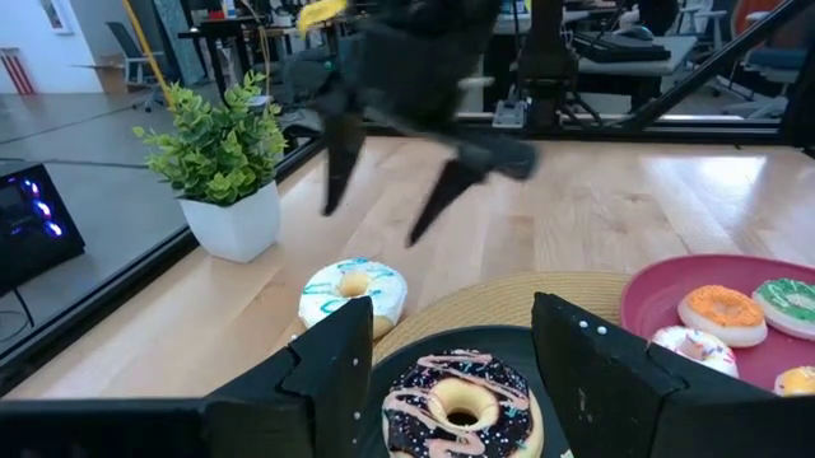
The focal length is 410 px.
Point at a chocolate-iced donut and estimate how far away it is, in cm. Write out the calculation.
Pixel: (460, 406)
Edges: (383, 403), (536, 403)
Apparent span = 536 - 383 = 153 px
Physical span ≈ 8.0 cm
Depth = focal length * physical span / apparent span = 410 * 8.0 / 153 = 21.4 cm
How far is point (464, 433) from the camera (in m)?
0.20
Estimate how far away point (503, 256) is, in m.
0.40
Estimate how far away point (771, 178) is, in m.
0.52
